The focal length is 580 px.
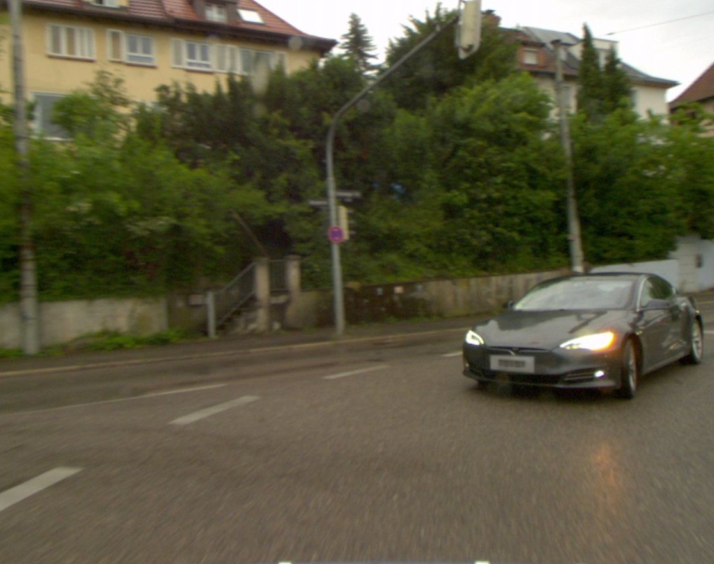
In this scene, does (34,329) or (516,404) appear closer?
(516,404)

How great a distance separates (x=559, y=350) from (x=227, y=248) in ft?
36.0

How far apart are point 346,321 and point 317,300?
3.35 feet

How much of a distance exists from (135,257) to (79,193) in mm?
1988

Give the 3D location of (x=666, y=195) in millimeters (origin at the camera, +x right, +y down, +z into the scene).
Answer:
(11077, -3192, 22905)

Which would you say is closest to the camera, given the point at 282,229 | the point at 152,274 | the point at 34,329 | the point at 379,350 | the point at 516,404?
the point at 516,404

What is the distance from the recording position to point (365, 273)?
57.5 feet

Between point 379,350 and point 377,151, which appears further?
point 377,151

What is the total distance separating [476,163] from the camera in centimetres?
1976

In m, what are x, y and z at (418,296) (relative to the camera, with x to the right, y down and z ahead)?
(1.75, 0.44, 18.27)

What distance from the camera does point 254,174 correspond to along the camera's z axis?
1545cm

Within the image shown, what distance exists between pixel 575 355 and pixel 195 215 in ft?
30.4

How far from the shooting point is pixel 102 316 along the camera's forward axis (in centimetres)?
1285

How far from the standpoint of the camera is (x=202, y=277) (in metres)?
15.6

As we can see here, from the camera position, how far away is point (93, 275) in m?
12.8

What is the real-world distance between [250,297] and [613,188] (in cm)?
1306

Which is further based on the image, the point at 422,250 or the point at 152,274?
the point at 422,250

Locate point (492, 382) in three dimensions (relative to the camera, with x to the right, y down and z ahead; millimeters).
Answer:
(1623, 1251, 7563)

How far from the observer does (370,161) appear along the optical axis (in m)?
18.0

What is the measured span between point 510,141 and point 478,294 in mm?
6698

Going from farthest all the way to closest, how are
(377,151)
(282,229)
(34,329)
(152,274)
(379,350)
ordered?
(377,151) > (282,229) > (379,350) > (152,274) > (34,329)

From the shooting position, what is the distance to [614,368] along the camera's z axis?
717 centimetres

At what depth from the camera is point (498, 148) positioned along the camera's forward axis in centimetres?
2163
